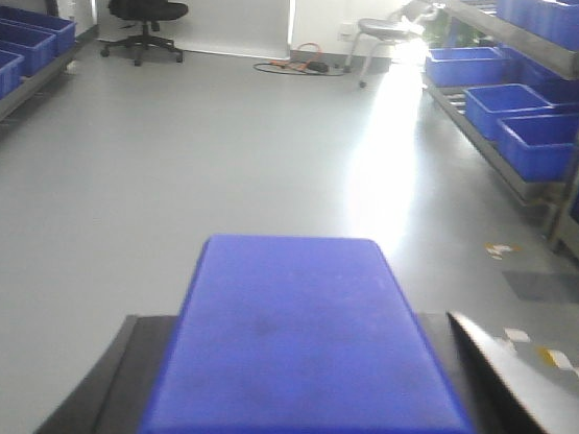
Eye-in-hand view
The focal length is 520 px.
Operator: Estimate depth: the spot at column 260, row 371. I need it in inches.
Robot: 3.1
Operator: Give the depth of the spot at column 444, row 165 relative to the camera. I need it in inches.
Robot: 108.2
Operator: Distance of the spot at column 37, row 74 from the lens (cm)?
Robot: 276.1
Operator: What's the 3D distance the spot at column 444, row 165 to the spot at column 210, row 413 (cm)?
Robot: 282.2
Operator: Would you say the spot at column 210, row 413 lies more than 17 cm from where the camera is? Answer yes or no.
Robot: No.
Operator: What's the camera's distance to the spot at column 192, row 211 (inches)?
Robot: 83.1
